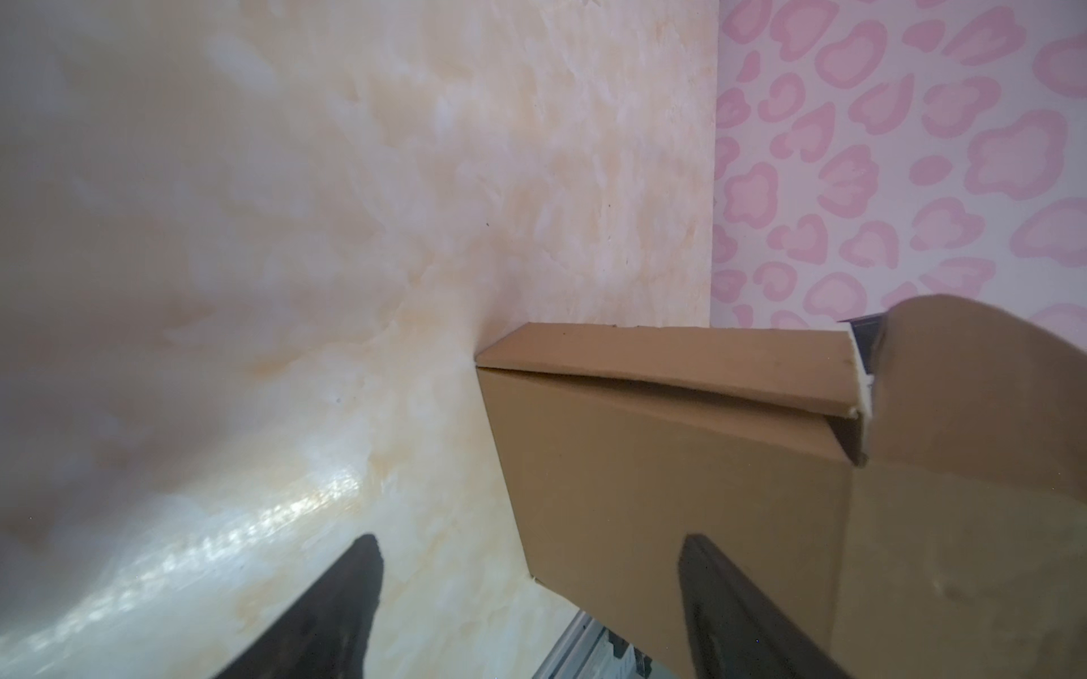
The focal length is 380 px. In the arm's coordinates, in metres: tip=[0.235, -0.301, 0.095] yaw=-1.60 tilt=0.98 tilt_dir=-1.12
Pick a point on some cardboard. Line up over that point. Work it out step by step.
Cardboard: pixel (666, 432)
Going straight down, the gripper lands at: (342, 471)
Gap right in the picture ≈ 0.068 m
Gap up in the picture ≈ 0.015 m
Picture right, in the arm's axes = (cos(yaw), sin(yaw)) = (cos(-1.60), sin(-1.60)) = (-0.029, -1.000)
Picture up, in the arm's axes = (-sin(yaw), cos(yaw)) = (1.000, -0.029)
Move = gap right * picture right + gap up * picture up = 0.068 * (-0.029, -1.000) + 0.015 * (1.000, -0.029) = (0.013, -0.068) m
New position = tip + move = (0.235, -0.301) + (0.013, -0.068) = (0.248, -0.369) m
Distance to move = sqrt(0.013^2 + (-0.068)^2) = 0.069 m
Lined up before moving (within 0.02 m)? 0.069 >= 0.02, so no
